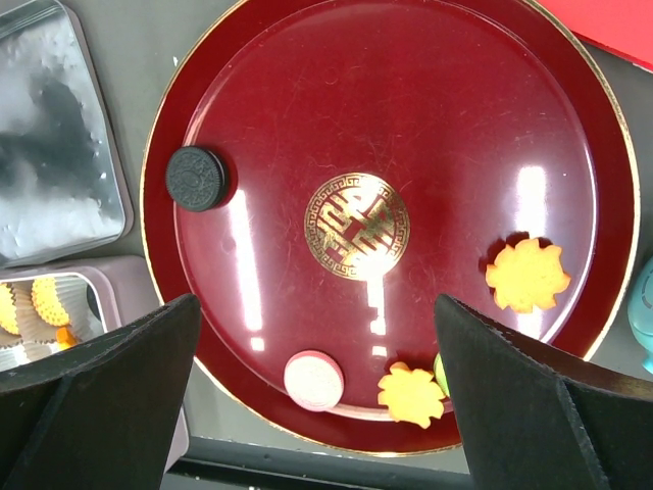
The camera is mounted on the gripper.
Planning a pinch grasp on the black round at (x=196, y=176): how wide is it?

45 millimeters

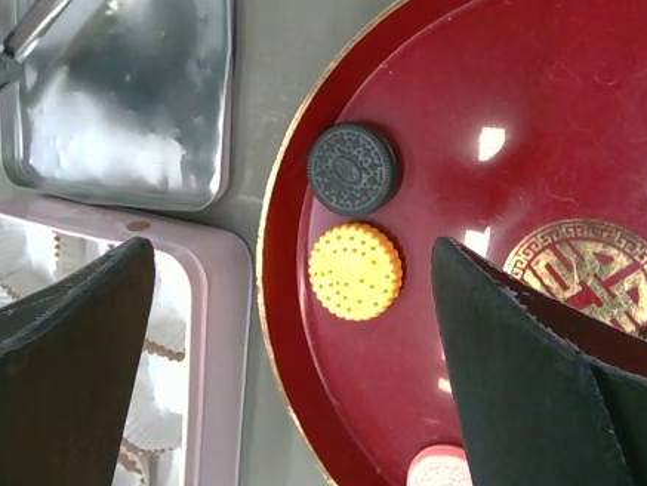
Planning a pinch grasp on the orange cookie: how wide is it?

47 millimeters

